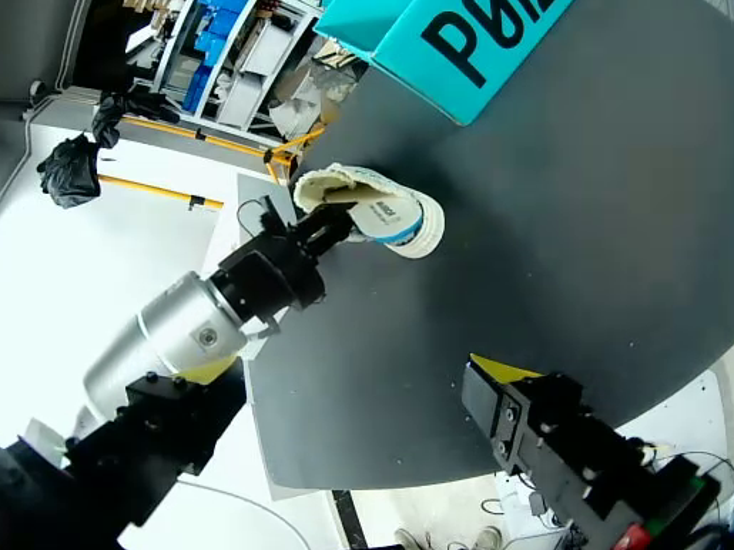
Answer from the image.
Report the depth value at the shoe at x=375, y=215.
0.324 metres, roughly.
What is the depth value of the spot at x=482, y=103?
I'd estimate 0.290 metres.
Report the point-to-point distance between the shoe at x=375, y=215 and the spot at x=479, y=191.
0.118 metres or so.
Let me know the depth of the spot at x=508, y=319.
I'd say 0.259 metres.
distance from the spot at x=140, y=284 to the spot at x=307, y=279?
~1.623 metres
